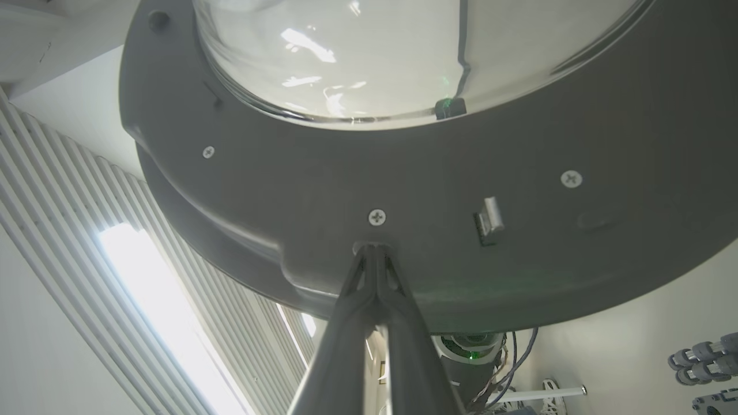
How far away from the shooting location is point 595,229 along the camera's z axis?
0.104 metres

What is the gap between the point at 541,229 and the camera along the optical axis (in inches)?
4.22

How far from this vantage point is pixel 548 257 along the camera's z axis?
0.103 metres

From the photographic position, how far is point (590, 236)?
0.103 meters

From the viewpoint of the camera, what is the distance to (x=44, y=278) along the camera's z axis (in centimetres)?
111.4

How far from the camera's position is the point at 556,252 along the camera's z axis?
0.103m
